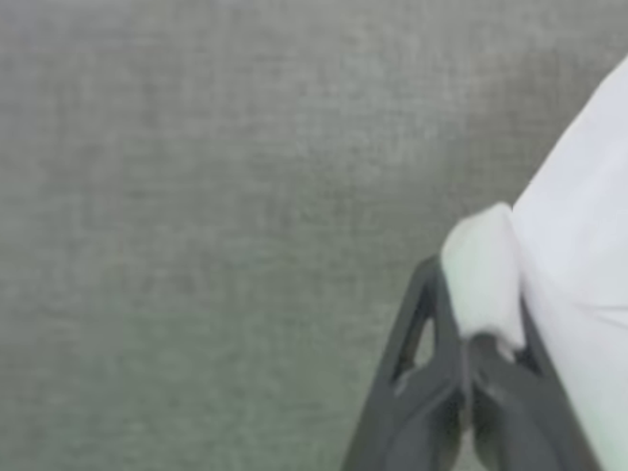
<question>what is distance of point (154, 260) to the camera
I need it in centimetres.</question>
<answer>19.1 centimetres</answer>
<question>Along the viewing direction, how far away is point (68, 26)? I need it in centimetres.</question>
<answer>21.2 centimetres</answer>
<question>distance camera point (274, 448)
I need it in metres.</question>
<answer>0.177 metres</answer>
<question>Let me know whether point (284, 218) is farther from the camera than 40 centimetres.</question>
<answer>no</answer>
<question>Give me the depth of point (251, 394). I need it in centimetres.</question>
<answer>18.1 centimetres</answer>
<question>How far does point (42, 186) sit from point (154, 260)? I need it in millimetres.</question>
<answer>38 millimetres</answer>
